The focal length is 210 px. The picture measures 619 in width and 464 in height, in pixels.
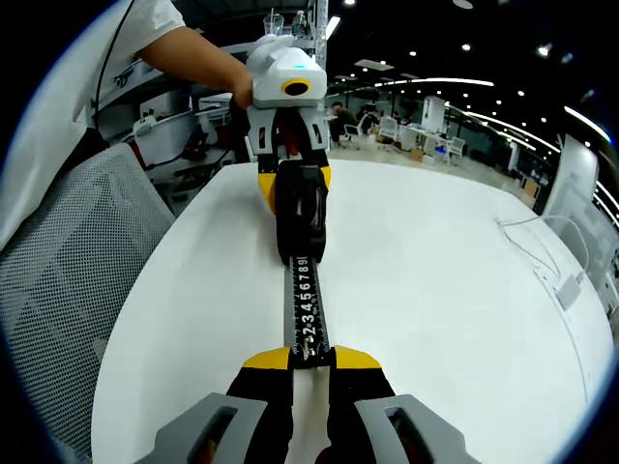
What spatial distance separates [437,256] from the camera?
208 mm

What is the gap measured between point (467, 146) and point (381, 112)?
8.279 ft

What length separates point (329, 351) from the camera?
0.371 ft

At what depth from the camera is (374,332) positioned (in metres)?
0.140

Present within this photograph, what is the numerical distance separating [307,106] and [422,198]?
0.256 meters

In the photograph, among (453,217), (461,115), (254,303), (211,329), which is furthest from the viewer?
(461,115)

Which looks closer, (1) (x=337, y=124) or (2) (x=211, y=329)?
(2) (x=211, y=329)

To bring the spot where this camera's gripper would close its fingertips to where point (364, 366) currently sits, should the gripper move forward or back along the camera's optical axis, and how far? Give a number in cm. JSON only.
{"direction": "back", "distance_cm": 4.6}

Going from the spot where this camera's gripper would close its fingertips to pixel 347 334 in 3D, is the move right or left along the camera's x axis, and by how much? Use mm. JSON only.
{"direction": "right", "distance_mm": 22}

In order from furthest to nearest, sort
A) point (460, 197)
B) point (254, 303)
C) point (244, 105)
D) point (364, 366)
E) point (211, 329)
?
point (460, 197) > point (244, 105) > point (254, 303) > point (211, 329) > point (364, 366)

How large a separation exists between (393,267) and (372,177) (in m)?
0.258

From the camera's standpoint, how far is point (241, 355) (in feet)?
0.400

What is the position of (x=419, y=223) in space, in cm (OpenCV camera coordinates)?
(15.1, -3.2, 25.9)

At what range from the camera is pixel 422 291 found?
170 millimetres

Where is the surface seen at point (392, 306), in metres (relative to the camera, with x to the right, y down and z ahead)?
(0.068, 0.051, 0.158)

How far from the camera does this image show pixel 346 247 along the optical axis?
214 millimetres

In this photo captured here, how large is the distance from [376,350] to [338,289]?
62mm

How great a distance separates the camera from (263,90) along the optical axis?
0.152 meters

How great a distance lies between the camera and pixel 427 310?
152 mm

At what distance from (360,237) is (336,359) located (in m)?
0.160

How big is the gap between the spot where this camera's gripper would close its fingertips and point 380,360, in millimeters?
48

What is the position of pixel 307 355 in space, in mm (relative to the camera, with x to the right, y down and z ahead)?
(-3, 66, 111)

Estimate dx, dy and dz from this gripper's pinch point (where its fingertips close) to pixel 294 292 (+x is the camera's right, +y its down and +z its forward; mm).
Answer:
(-17, -27, 25)

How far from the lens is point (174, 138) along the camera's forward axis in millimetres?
870

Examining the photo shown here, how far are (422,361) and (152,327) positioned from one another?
0.217 metres

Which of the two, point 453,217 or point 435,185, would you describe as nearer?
point 453,217

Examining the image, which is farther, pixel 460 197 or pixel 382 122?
pixel 382 122
